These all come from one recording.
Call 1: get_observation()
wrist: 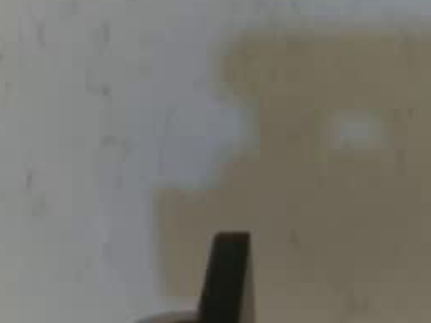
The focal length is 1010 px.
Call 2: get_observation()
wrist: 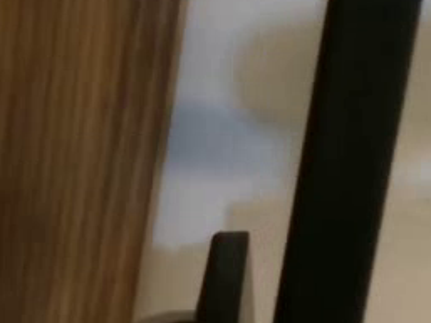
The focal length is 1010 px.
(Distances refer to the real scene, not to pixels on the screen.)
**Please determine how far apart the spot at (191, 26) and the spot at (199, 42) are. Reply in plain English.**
The segment joining the spot at (191, 26) and the spot at (199, 42) has a length of 4 millimeters.

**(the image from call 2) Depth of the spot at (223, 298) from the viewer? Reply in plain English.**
The distance between the lens and the spot at (223, 298) is 149 millimeters.

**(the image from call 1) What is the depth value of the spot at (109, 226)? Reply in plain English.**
Looking through the camera, the spot at (109, 226) is about 386 millimeters away.

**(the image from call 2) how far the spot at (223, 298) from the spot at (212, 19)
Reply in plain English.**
A straight line from the spot at (223, 298) to the spot at (212, 19) would be 108 millimeters long.

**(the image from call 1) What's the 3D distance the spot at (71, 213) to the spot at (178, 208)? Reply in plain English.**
The direct distance between the spot at (71, 213) and the spot at (178, 208) works out to 41 millimeters.

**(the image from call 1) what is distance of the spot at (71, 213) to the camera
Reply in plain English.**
The camera is separated from the spot at (71, 213) by 388 millimeters.

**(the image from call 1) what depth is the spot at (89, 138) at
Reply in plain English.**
The photo places the spot at (89, 138) at a depth of 381 millimeters.

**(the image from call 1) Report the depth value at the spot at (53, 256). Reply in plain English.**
The estimated depth of the spot at (53, 256) from the camera is 393 millimeters.

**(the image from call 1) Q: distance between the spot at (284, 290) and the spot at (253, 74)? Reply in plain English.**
distance from the spot at (284, 290) to the spot at (253, 74) is roughly 81 millimeters

